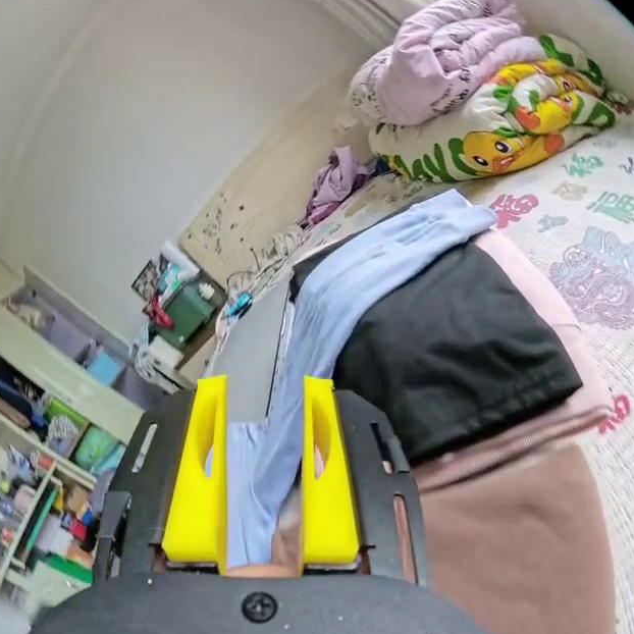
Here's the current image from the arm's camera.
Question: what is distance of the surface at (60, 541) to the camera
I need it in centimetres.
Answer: 118.7

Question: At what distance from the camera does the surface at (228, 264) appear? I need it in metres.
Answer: 2.188

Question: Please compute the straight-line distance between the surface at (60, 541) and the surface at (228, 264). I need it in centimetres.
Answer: 274.1

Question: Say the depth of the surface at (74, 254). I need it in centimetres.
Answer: 210.4

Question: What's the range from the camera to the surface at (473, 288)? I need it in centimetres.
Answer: 28.0

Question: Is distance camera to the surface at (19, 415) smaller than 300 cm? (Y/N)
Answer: Y

